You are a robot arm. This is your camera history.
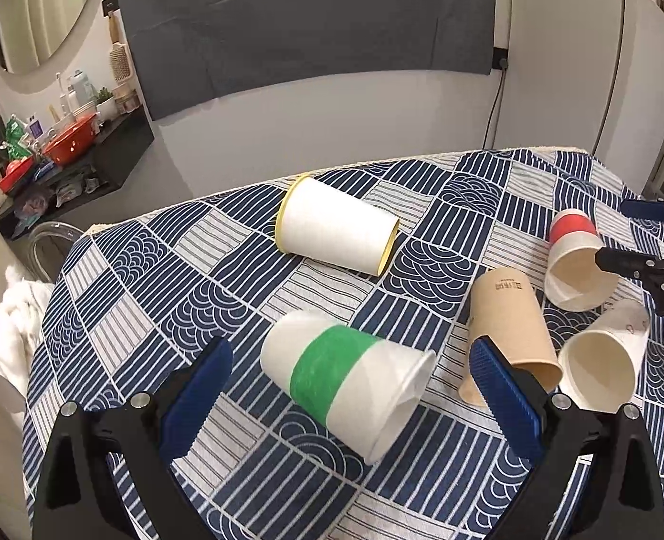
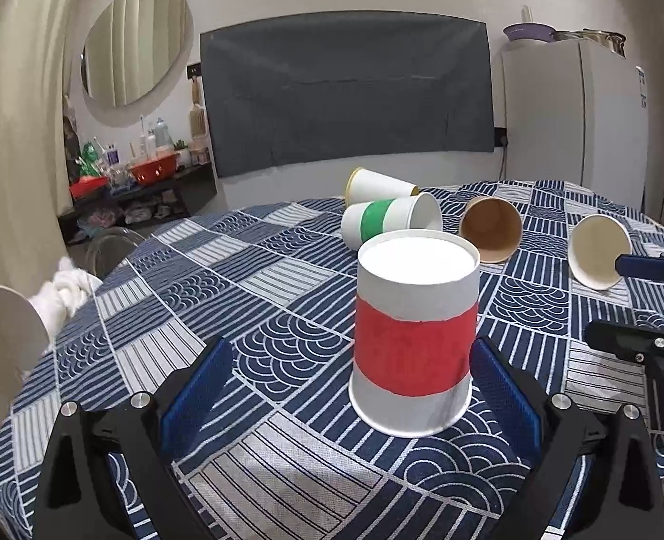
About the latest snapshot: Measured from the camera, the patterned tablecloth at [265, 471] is 122 mm away.
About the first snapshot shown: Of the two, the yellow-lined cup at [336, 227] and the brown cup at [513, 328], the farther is the yellow-lined cup.
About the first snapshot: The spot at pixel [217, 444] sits 174 mm from the camera.
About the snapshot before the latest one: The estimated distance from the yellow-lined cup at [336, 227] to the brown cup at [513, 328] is 148 mm.
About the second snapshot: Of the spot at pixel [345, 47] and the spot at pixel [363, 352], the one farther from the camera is the spot at pixel [345, 47].
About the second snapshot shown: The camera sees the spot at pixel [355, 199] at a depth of 404 mm.
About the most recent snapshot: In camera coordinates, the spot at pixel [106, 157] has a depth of 875 mm.
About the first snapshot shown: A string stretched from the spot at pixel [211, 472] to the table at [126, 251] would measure 288 mm.
